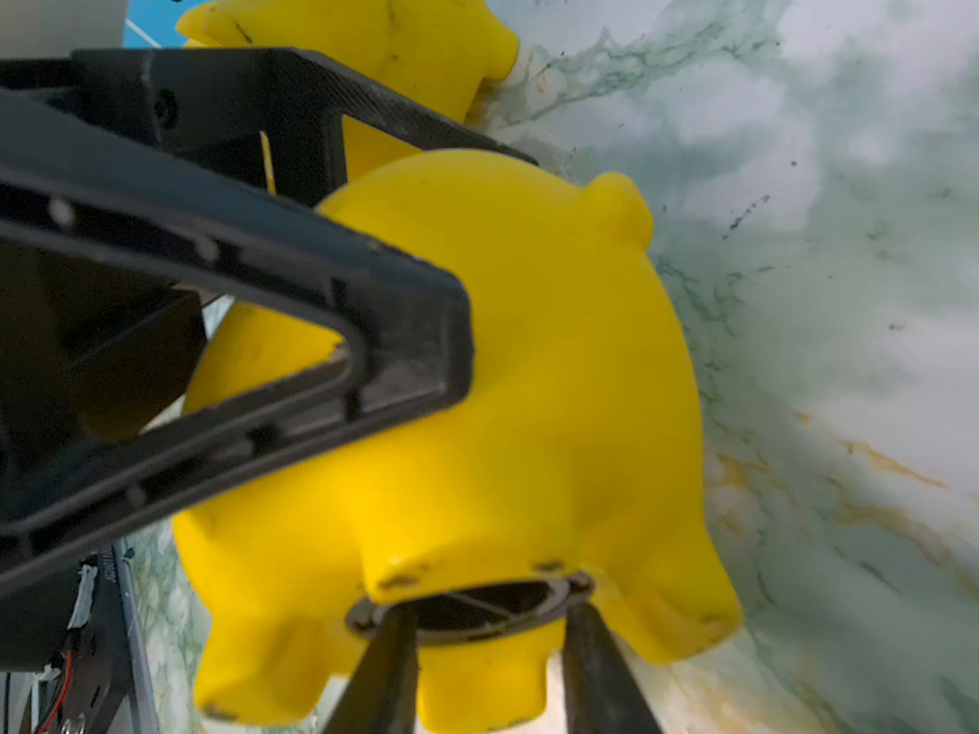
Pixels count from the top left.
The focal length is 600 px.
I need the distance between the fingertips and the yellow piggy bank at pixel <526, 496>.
1 inch
